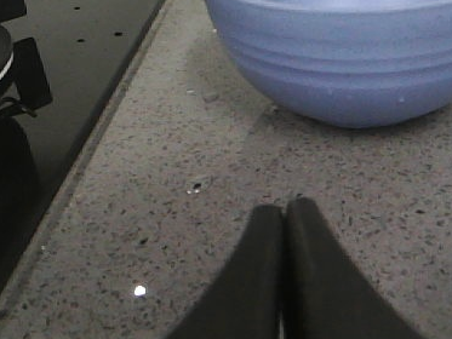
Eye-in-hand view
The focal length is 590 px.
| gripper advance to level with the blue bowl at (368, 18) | 0.10 m. |
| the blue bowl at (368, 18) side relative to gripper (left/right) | Right. |
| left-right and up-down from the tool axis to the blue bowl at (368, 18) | Right: 0.03 m / up: 0.02 m. |
